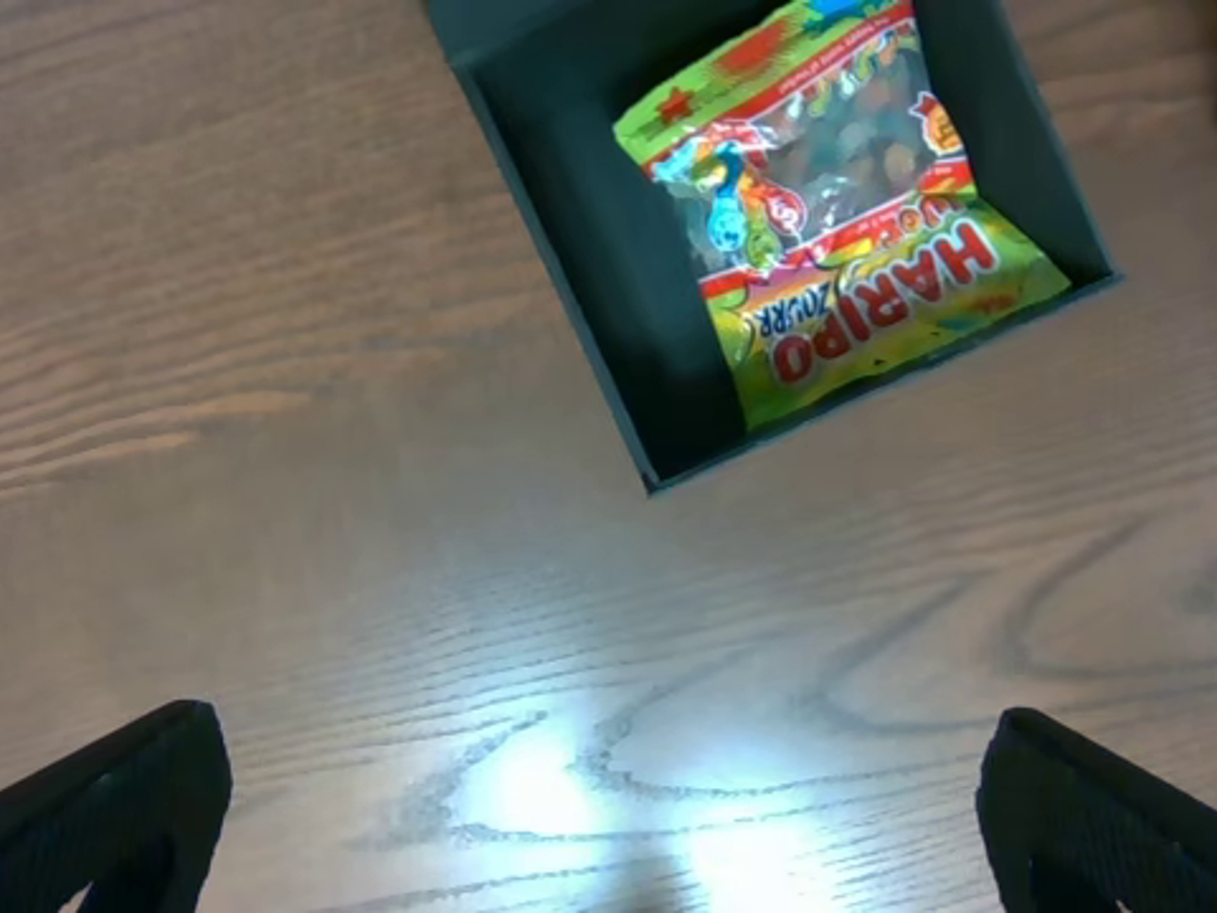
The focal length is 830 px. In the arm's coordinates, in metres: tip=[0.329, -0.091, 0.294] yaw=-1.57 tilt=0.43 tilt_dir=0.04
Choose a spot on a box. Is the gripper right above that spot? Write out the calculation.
Box: pixel (559, 62)
Spot straight below the gripper: (605, 510)
Error right in the image: about -0.021 m
Error up in the image: about 0.189 m
Image right, in the arm's axes = (cos(yaw), sin(yaw)) = (cos(-1.57), sin(-1.57)) = (0.001, -1.000)
Image up, in the arm's axes = (-sin(yaw), cos(yaw)) = (1.000, 0.001)
Move = error right * image right + error up * image up = -0.021 * (0.001, -1.000) + 0.189 * (1.000, 0.001) = (0.189, 0.021) m
Goal = tip + move = (0.329, -0.091) + (0.189, 0.021) = (0.518, -0.070) m
Distance to move = sqrt(0.189^2 + 0.021^2) = 0.190 m
Lined up (within 0.02 m)? 0.190 >= 0.02, so no
